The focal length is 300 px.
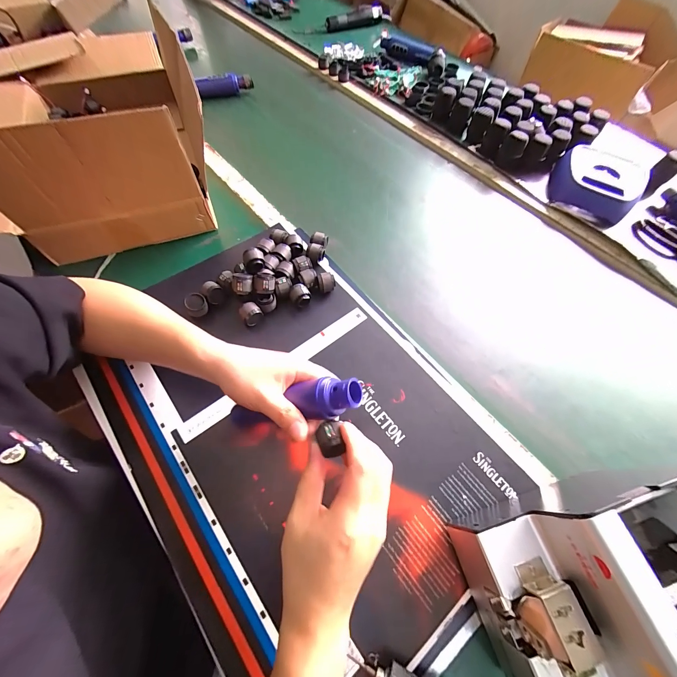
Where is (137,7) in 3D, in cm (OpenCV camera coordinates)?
(-69.0, -113.7, 102.1)

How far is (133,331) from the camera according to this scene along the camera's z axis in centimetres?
33.6

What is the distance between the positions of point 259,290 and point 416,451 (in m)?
0.298

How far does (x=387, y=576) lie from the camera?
1.005 feet

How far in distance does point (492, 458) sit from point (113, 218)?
619 millimetres

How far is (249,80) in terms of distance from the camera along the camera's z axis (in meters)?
0.735

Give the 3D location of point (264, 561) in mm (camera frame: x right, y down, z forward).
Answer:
(-76, 230, 306)

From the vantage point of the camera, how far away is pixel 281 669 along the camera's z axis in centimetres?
21.3

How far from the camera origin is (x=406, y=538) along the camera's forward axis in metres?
0.322

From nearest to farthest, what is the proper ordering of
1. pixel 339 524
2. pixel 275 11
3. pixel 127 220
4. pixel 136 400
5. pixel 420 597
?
pixel 339 524
pixel 420 597
pixel 136 400
pixel 127 220
pixel 275 11

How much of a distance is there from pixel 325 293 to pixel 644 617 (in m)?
0.429

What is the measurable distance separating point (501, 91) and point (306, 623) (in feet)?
3.339

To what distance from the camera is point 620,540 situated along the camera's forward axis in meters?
0.207

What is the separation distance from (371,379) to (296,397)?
0.141 metres

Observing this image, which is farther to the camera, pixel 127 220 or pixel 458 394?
pixel 127 220

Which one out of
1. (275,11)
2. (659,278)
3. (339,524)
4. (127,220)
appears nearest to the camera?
(339,524)

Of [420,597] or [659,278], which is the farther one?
[659,278]

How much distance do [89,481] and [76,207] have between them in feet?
1.186

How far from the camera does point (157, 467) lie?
346mm

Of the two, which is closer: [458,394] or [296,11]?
[458,394]

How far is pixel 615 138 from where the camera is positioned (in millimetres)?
669

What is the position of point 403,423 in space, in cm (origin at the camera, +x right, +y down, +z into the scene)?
(8.3, 10.8, 37.9)

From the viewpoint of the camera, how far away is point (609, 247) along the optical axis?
0.547 metres
